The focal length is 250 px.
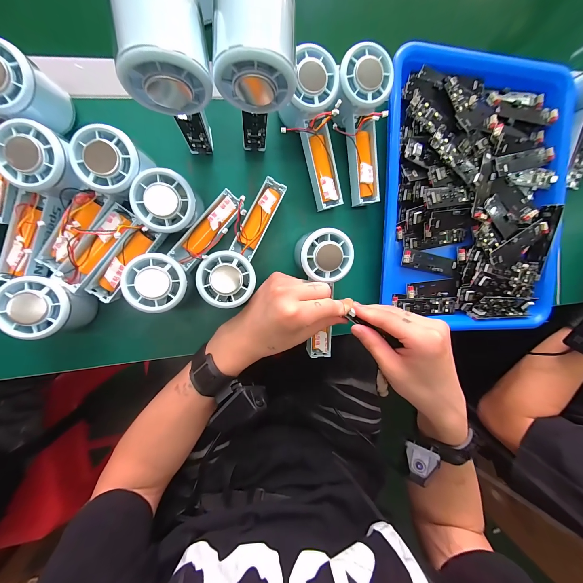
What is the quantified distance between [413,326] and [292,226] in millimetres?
182

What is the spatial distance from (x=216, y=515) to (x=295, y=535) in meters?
0.10

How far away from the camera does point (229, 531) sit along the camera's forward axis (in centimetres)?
28.7

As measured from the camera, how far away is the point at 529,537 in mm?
1034

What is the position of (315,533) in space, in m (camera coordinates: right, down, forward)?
(0.029, 0.287, 0.292)

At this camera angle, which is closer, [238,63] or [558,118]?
[238,63]

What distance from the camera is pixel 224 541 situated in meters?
0.28

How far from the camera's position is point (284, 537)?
283mm

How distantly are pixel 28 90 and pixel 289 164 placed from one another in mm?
243

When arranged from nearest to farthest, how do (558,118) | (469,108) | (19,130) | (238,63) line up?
1. (238,63)
2. (19,130)
3. (469,108)
4. (558,118)

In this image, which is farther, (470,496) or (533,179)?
(533,179)

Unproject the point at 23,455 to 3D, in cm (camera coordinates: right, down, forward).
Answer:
(-44.9, 27.4, 41.3)

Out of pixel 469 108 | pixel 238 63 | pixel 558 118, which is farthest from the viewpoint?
pixel 558 118

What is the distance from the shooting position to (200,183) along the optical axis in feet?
0.95

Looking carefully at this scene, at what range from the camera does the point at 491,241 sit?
320 millimetres

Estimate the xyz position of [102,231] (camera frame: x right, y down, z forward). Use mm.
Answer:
(-195, -62, 254)

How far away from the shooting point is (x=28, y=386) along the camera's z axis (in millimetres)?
381

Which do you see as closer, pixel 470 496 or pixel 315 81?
pixel 315 81

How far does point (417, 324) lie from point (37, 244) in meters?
0.38

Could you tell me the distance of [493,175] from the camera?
12.27 inches

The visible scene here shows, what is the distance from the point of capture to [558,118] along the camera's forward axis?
0.32 metres

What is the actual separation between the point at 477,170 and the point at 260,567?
514 mm

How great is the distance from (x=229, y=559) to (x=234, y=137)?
0.47 m
